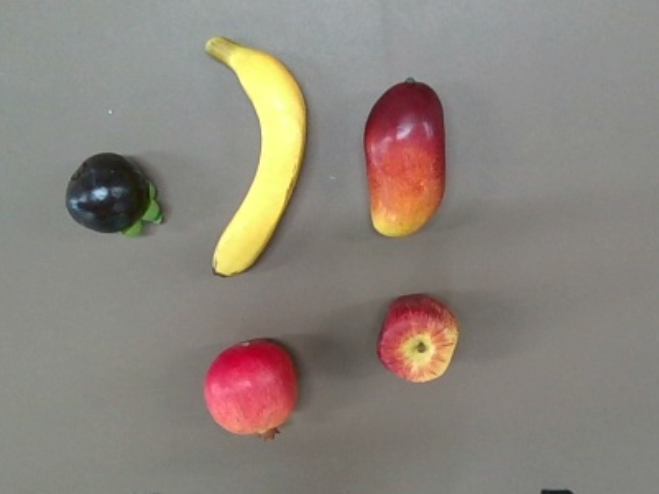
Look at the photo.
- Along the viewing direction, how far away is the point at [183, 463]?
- 617 mm
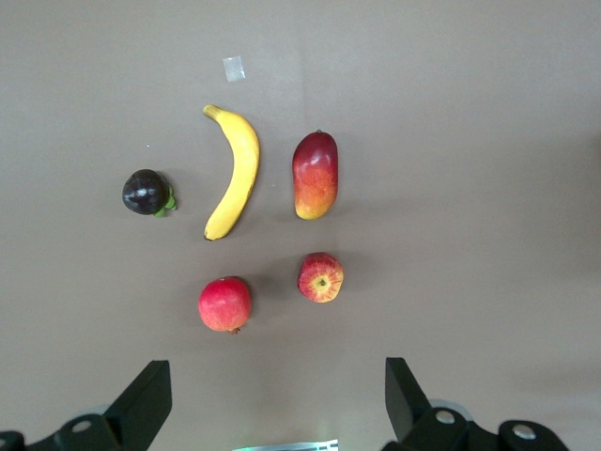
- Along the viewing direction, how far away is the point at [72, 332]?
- 590 mm
